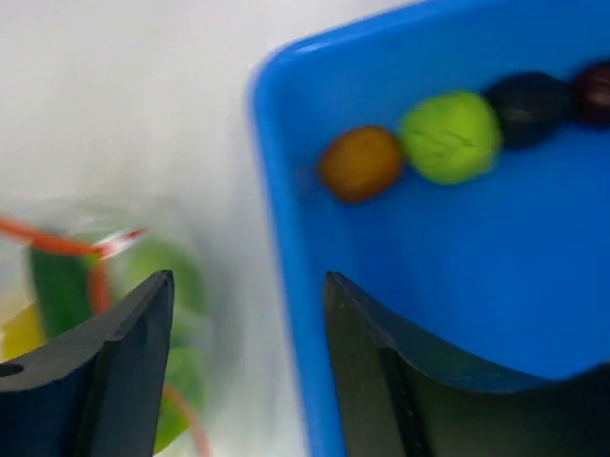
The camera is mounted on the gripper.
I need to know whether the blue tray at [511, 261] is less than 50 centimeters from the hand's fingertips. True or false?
true
